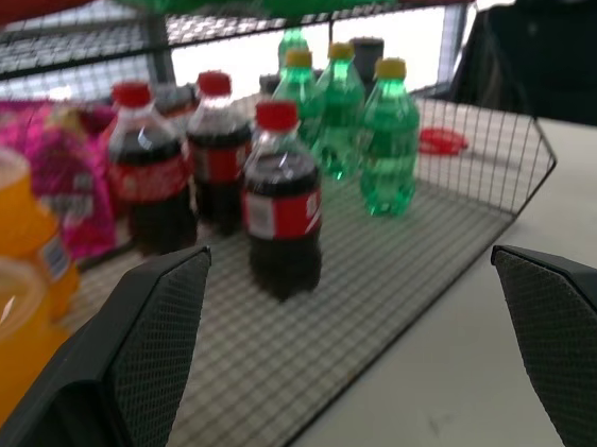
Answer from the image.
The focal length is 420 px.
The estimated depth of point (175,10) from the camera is 21 centimeters.
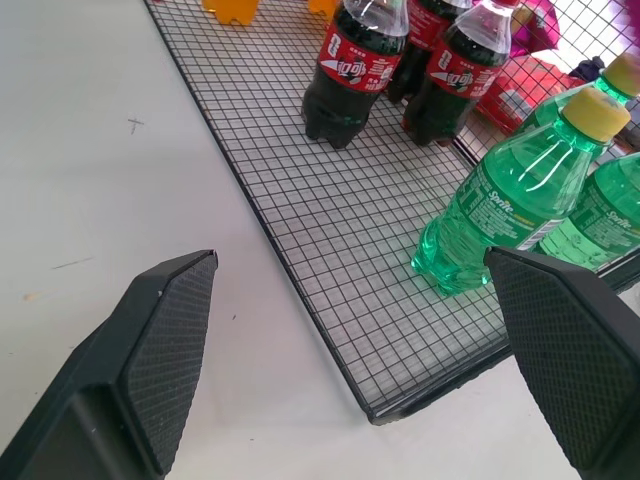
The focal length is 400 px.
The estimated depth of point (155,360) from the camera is 7 centimeters.
